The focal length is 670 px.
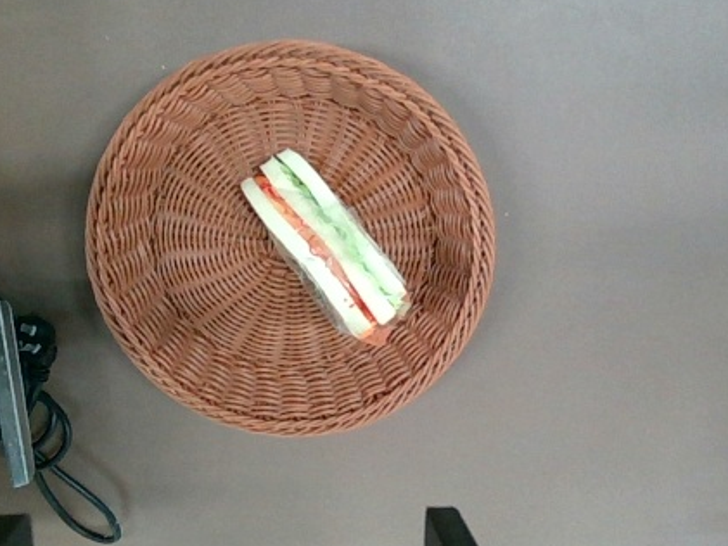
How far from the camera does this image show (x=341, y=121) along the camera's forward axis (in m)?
0.491

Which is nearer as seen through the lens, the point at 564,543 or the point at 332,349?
the point at 332,349

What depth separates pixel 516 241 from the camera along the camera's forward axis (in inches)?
21.21

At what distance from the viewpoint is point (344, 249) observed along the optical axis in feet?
1.433

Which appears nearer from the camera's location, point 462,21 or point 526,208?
point 462,21

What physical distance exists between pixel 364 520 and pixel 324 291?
0.949 feet

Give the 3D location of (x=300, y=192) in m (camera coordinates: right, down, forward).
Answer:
(-0.044, -0.055, 0.460)

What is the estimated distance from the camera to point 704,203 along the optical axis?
0.537m

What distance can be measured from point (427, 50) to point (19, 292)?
0.374 metres

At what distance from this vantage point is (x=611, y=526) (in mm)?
629

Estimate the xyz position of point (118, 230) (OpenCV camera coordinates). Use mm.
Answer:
(-179, -31, 479)

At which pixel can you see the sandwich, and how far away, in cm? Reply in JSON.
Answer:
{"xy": [329, 247], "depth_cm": 43.7}

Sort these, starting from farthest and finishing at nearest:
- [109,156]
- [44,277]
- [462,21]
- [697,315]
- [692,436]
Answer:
[692,436], [697,315], [44,277], [462,21], [109,156]

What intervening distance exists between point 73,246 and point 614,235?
0.429 m

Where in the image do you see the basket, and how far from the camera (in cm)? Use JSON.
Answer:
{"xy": [168, 299], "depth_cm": 52.4}

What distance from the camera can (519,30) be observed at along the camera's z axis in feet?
1.608

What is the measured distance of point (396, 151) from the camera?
0.501 metres

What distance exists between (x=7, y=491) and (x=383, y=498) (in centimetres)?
34.5

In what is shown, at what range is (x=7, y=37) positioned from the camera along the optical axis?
1.551 feet
